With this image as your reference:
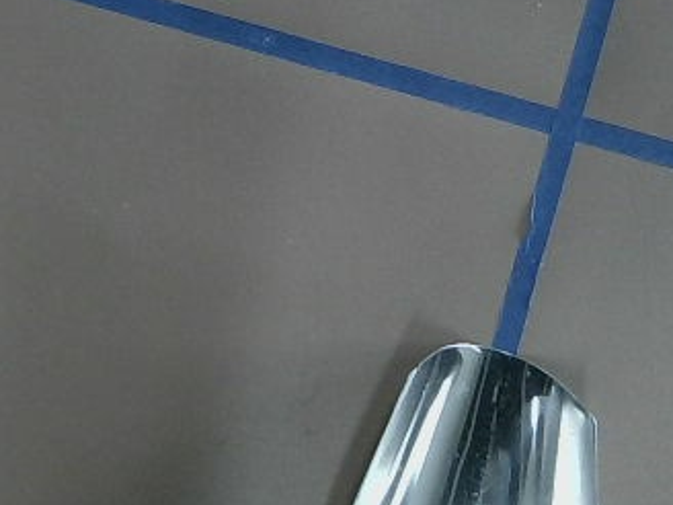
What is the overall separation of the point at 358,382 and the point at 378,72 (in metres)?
0.117

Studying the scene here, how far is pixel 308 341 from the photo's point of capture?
358 mm

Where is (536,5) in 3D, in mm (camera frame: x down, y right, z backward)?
(-94, 76, -357)

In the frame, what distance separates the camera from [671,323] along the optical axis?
1.190 ft

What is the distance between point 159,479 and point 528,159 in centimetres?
18.3

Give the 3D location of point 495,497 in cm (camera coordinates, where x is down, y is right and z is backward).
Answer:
(8.6, 5.6, -34.1)

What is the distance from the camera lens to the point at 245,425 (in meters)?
0.358

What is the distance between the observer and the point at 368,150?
35.6 centimetres

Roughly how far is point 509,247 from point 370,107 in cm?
7.4

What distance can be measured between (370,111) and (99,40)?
10.5 centimetres

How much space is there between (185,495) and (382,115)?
160 mm

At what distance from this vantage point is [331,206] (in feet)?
1.168

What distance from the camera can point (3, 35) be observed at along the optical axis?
34.9 cm

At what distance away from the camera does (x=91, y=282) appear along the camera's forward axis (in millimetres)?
353

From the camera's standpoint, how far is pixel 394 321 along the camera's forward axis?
0.359m

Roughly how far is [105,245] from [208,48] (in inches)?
3.28

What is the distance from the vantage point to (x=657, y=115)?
360 millimetres

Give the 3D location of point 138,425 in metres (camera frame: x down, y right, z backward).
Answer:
(0.064, -0.074, -0.356)
